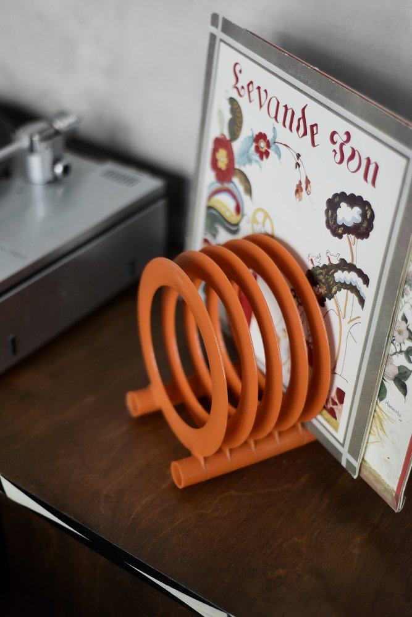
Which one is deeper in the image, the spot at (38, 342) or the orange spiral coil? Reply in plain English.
The spot at (38, 342) is further.
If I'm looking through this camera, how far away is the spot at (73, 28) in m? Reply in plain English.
Approximately 1.088 m.
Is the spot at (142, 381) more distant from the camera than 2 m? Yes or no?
No.
